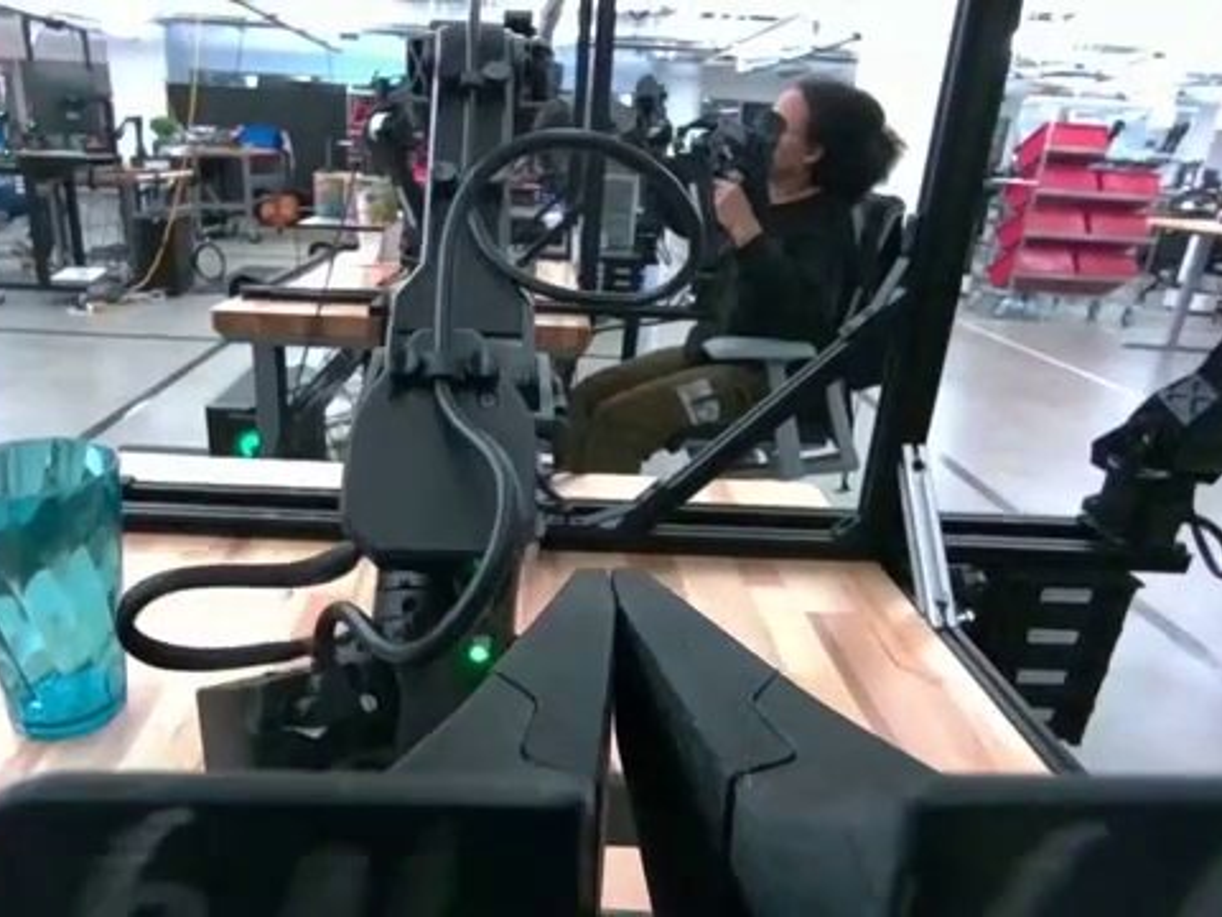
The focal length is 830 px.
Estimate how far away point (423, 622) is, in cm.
29.1
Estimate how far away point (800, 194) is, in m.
1.917
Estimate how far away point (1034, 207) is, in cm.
542.2
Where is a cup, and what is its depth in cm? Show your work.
Position in the image: (57, 661)
Opposite edges: (22, 441), (49, 738)
Apparent size = √((49 - 22)² + (738 - 441)²) = 298 px
Real size ≈ 17.4 cm
Depth = focal length × real size / apparent size = 830 × 17.4 / 298 = 48.5 cm
